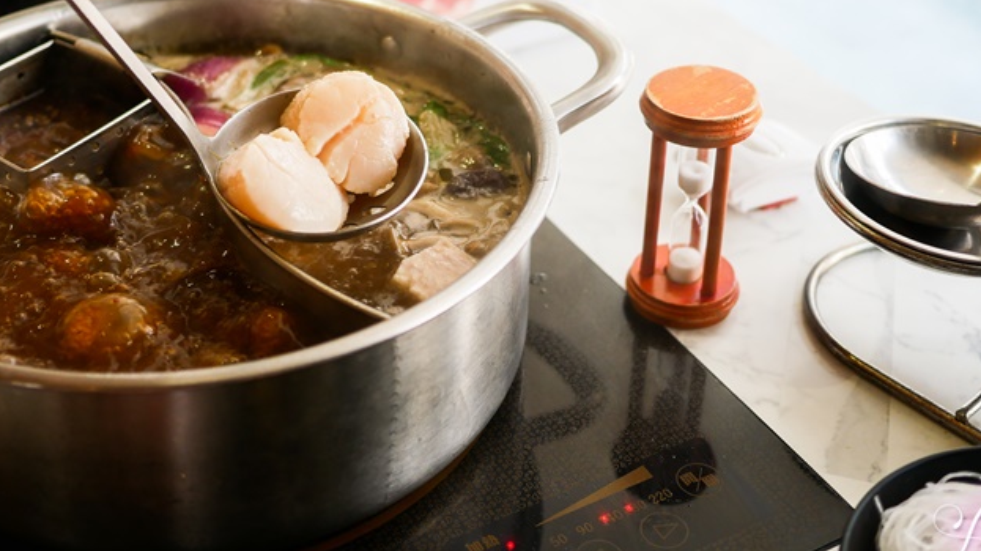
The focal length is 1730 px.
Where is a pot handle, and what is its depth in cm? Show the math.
Location: (583, 30)
Edges: (501, 2), (619, 93)
Span in the image = √((619 − 501)² + (93 − 2)²) = 149 px
True span ≈ 6.0 cm
Distance from the camera = focal length × true span ÷ span in the image = 1730 × 6.0 ÷ 149 = 69.7 cm
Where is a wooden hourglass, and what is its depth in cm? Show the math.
Location: (703, 131)
Edges: (677, 326), (703, 65)
Span in the image = √((703 − 677)² + (326 − 65)²) = 262 px
True span ≈ 10.3 cm
Distance from the camera = focal length × true span ÷ span in the image = 1730 × 10.3 ÷ 262 = 68.0 cm
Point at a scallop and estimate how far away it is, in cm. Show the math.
Location: (351, 128)
Edges: (310, 84), (394, 177)
Span in the image = √((394 − 310)² + (177 − 84)²) = 125 px
True span ≈ 4.9 cm
Distance from the camera = focal length × true span ÷ span in the image = 1730 × 4.9 ÷ 125 = 67.8 cm
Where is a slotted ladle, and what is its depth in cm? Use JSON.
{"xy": [115, 43], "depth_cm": 67.5}
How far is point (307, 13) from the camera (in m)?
0.766
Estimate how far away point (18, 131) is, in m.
0.727
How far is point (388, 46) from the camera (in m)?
0.756
